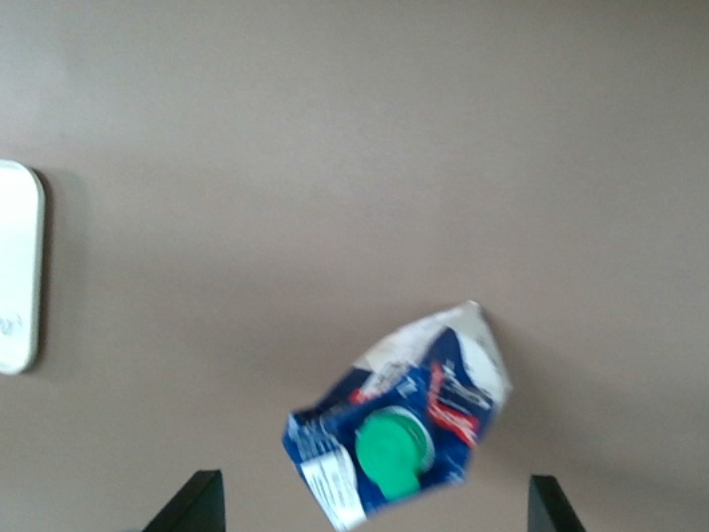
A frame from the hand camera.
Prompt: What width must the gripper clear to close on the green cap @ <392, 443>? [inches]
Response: Around 1.3 in across.

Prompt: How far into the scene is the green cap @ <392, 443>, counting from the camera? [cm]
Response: Roughly 22.5 cm from the viewpoint.

